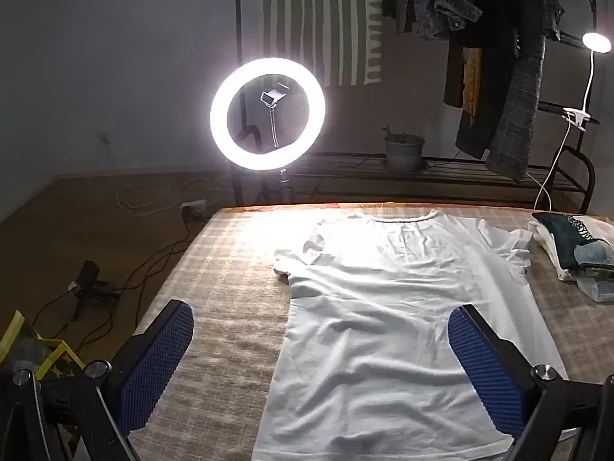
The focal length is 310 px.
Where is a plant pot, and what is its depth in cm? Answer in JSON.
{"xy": [404, 157], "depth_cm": 107.7}
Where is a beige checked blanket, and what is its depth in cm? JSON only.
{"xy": [198, 438], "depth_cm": 27.8}
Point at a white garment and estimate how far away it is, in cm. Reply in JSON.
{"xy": [370, 386], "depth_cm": 33.2}
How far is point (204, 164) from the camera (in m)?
1.807
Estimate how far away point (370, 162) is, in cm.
120.7
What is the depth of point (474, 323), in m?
0.093
